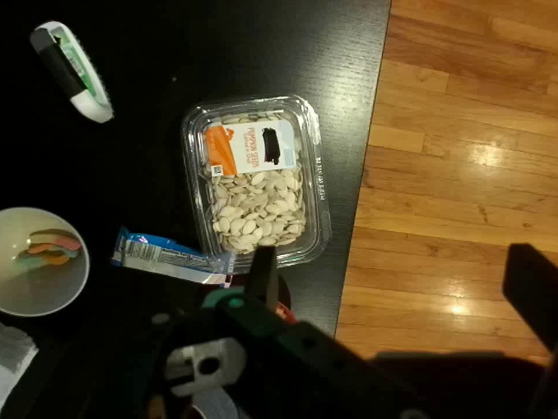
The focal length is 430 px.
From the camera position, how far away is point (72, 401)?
54.6 centimetres

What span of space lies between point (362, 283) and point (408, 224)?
10.06 inches

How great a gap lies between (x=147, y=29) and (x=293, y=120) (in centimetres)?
18.8

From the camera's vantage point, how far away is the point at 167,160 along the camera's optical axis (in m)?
0.509

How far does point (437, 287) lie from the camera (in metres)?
1.450

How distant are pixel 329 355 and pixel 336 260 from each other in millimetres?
462

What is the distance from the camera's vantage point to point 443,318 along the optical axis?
1465 millimetres

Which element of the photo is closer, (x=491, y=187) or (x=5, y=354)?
(x=5, y=354)

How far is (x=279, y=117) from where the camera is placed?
48.1cm

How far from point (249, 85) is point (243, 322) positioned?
0.430 metres

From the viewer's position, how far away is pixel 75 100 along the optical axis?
0.453m

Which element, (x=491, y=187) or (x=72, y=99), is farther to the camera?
(x=491, y=187)

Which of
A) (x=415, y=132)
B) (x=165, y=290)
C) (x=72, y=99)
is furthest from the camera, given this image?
(x=415, y=132)

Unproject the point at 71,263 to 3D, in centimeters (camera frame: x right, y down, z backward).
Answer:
(-23.7, 6.3, -51.0)

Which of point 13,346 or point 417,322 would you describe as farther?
point 417,322

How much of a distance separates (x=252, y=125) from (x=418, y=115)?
40.46 inches

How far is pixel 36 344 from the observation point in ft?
1.652

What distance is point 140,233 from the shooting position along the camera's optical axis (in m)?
0.520

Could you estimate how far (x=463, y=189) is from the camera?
1.409 m

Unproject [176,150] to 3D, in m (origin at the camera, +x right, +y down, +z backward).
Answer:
(-0.119, -0.069, -0.508)

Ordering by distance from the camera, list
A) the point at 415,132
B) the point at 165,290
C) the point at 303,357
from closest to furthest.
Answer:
the point at 303,357, the point at 165,290, the point at 415,132

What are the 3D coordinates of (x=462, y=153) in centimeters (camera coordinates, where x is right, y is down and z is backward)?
(61.4, -18.8, -138.8)

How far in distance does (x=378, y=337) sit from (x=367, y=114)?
1.120m
